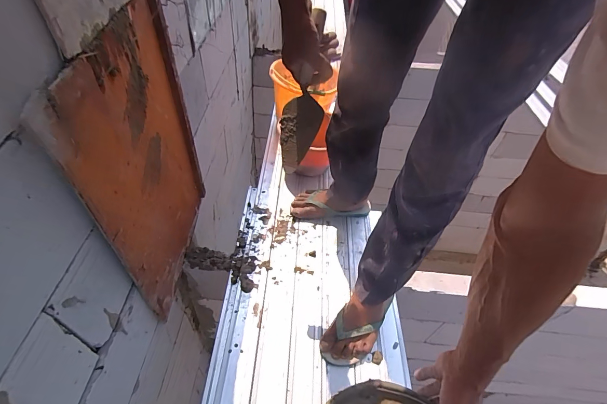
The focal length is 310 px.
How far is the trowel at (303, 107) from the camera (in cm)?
60.9
